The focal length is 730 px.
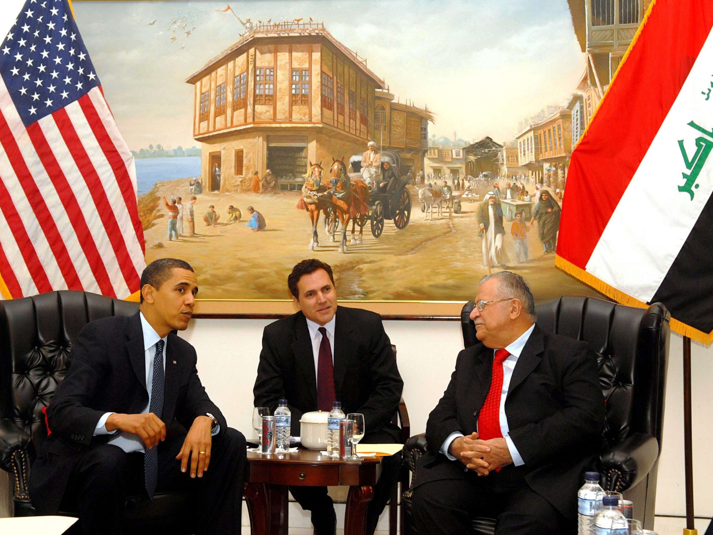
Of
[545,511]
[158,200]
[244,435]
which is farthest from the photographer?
[158,200]

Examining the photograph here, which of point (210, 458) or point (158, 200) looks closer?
point (210, 458)

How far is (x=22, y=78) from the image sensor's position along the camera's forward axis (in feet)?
14.7

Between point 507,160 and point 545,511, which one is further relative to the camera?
point 507,160

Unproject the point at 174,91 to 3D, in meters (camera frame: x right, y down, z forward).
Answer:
(-1.18, -1.15, 4.76)

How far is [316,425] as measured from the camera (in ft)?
11.2

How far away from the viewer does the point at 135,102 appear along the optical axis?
15.7 feet

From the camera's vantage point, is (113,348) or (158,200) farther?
(158,200)

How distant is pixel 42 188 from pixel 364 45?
220 centimetres

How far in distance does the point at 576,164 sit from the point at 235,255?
7.05ft

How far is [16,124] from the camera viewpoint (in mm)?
4501

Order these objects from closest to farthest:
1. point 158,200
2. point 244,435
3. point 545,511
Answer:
1. point 545,511
2. point 244,435
3. point 158,200

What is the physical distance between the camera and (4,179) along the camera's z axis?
4.50 meters

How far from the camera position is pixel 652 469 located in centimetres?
333

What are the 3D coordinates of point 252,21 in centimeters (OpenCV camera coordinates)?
(-66, -157, 468)

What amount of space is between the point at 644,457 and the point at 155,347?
2.22m

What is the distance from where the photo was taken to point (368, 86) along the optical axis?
4.59m

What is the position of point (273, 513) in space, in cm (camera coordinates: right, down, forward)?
(-40, 117, 348)

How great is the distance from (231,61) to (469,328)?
7.67 ft

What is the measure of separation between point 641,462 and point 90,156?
11.7ft

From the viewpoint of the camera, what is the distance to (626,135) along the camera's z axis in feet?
13.6

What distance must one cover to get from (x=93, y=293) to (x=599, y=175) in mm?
2940

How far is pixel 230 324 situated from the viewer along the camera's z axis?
4.68 meters
